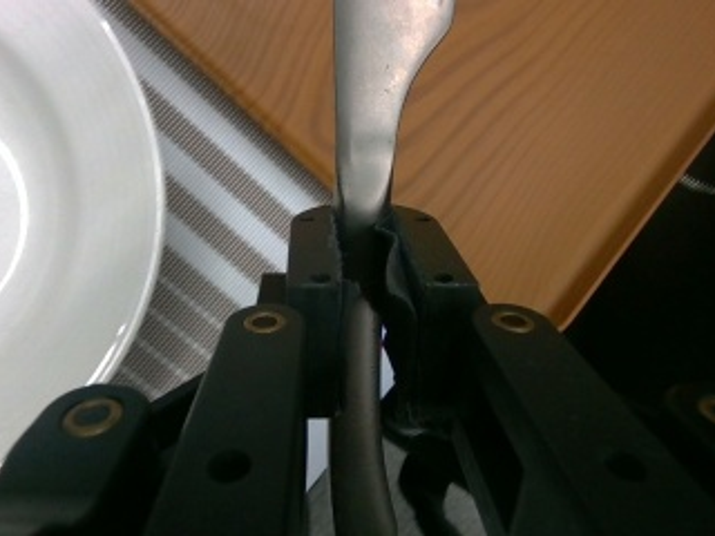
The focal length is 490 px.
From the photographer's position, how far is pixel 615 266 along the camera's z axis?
264mm

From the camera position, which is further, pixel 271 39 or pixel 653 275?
pixel 653 275

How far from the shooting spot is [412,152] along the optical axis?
0.224 meters

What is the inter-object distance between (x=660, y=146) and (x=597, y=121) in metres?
0.039

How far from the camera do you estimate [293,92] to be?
20.8 cm

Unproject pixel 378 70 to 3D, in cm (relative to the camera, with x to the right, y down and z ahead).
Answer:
(0.4, -3.5, 8.6)

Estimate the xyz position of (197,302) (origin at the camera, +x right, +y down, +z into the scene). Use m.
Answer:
(-0.068, 0.015, 0.202)

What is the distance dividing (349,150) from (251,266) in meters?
0.127

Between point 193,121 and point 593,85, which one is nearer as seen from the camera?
point 193,121

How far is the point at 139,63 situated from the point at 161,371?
0.128m

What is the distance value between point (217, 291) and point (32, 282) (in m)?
0.071

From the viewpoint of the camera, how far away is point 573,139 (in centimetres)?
24.7

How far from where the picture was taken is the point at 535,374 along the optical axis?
62 millimetres

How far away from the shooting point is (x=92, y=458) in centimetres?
4.9

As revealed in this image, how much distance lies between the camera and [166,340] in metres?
0.198

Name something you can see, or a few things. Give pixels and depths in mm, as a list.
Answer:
- blade [378, 106]: 88 mm

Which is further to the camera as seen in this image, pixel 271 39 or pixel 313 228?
pixel 271 39

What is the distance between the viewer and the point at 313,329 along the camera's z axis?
7.6 centimetres
